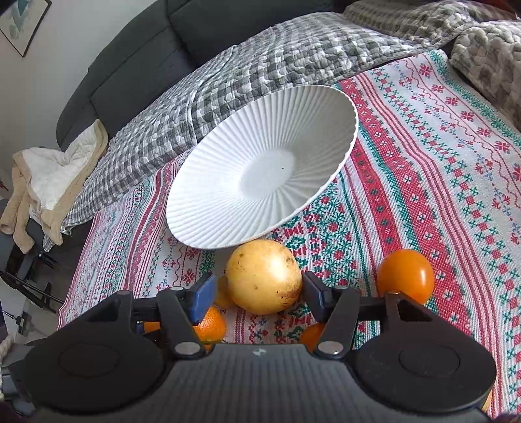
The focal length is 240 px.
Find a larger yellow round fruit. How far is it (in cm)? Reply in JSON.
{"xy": [263, 272], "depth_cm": 12.4}
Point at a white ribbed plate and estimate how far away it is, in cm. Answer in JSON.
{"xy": [270, 157], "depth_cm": 25.6}
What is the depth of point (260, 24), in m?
0.58
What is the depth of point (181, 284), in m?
0.23
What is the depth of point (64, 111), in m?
1.02
